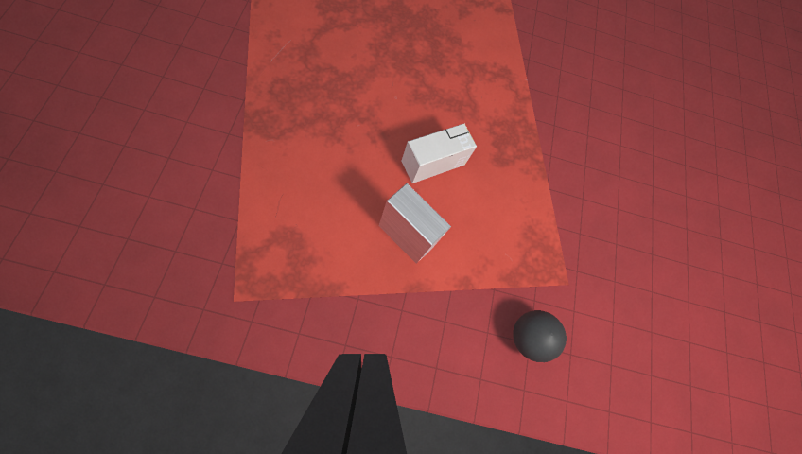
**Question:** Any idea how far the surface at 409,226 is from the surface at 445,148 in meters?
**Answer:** 0.093

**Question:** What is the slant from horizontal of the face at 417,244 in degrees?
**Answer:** 90

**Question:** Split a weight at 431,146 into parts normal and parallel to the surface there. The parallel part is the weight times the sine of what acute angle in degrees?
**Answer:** 0

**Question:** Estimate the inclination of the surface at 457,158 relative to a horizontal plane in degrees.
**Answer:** 90

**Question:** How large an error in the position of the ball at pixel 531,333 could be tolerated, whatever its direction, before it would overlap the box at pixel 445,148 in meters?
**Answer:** 0.153

